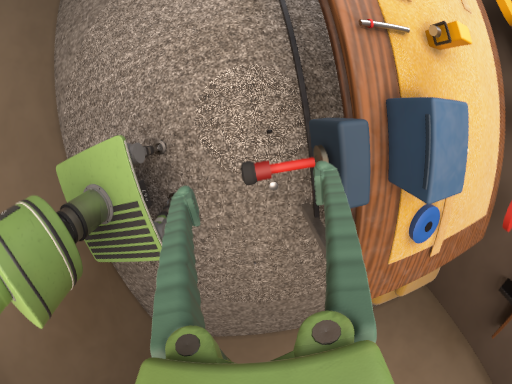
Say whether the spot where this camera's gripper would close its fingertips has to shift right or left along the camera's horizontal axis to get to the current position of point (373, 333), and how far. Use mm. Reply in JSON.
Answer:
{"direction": "right", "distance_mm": 40}

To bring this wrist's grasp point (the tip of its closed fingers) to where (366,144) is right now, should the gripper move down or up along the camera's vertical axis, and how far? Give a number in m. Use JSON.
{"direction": "up", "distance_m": 0.061}

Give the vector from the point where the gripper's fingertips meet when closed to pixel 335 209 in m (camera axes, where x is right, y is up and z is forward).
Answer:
(0.055, -0.015, -0.109)

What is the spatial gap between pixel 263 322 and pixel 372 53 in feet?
7.334

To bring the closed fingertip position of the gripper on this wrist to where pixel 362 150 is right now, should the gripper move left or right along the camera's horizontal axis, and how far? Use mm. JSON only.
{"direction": "right", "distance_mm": 147}

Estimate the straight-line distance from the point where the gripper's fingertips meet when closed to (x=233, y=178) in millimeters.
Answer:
997

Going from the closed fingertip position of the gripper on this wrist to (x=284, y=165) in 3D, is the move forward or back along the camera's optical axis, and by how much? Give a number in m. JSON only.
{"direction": "forward", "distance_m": 0.069}

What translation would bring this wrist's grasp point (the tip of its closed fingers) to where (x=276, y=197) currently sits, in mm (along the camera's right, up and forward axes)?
(133, -39, 1036)

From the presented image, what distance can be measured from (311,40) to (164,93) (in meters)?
0.945

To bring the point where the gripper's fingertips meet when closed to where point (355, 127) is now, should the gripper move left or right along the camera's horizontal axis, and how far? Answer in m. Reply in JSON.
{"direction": "right", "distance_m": 0.132}

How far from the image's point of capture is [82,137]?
1062mm

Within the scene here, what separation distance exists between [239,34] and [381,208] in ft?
3.757

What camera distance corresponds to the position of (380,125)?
36.8cm

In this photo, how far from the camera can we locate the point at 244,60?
0.965 metres

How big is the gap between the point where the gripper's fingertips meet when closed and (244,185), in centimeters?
100.5

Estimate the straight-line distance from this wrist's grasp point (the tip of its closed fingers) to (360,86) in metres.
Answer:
0.330

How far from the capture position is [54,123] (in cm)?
93.8

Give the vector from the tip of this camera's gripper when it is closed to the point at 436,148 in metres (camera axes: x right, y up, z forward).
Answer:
(0.314, 0.072, 0.003)

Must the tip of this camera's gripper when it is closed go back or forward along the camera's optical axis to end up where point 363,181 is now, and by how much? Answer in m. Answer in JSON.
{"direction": "forward", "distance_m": 0.022}

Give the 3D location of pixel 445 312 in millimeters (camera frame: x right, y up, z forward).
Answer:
(2253, -1432, 1256)
